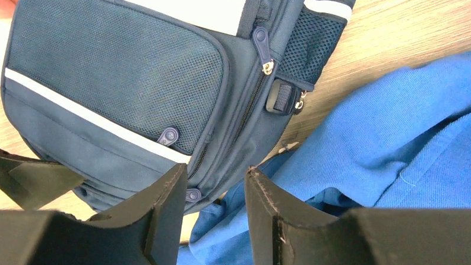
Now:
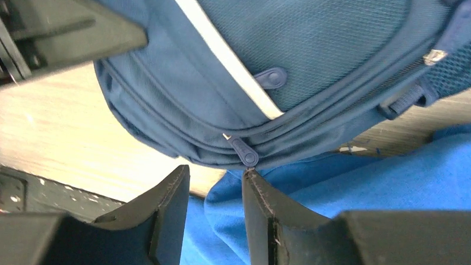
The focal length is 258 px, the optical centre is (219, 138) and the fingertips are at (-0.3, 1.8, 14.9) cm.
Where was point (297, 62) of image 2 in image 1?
[177, 118]
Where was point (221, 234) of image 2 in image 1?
out of view
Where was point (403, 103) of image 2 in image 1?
[281, 101]
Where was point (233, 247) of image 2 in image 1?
out of view
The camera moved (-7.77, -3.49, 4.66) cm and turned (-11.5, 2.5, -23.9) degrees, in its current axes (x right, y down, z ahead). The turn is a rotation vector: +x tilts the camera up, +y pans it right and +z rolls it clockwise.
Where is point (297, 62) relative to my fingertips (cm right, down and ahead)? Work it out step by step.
In image 1: (177, 118)
Lens distortion: small
With the camera's turn undone = (177, 118) rotated by (11.5, -2.5, 23.9) degrees = (187, 47)
Shift in x = 187 - 297 = -110 px
Pixels from centre = 187 - 219 = -32 px
Depth = (focal length * move right - pixels from centre * move ahead) / shift = (258 * (-7.77) - (-32) * 4.66) / (-110) = (-2004.66 - (-149.12)) / (-110) = -1855.54 / (-110) = 16.9 cm
Right of the camera = (x - centre x) * depth / focal length = (297 - 219) * 16.9 / 258 = 5.1 cm
Down from the camera = (y - centre y) * depth / focal length = (62 - 138) * 16.9 / 258 = -5.0 cm
From the fingertips = (right, down, depth) - fingertips = (5.1, -5.0, 16.9) - (-0.3, 1.8, 14.9) = (5.4, -6.8, 2.0) cm
Between the fingers? no
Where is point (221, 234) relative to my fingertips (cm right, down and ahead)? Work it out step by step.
In image 1: out of view, so can't triangulate
Estimated depth ~ 30.9 cm
Right of the camera ~ 0.3 cm
Down from the camera ~ 11.7 cm
From the fingertips = (right, down, depth) - fingertips = (0.3, 11.7, 30.9) - (-0.3, 1.8, 14.9) = (0.6, 9.9, 16.0) cm
Between the fingers? no
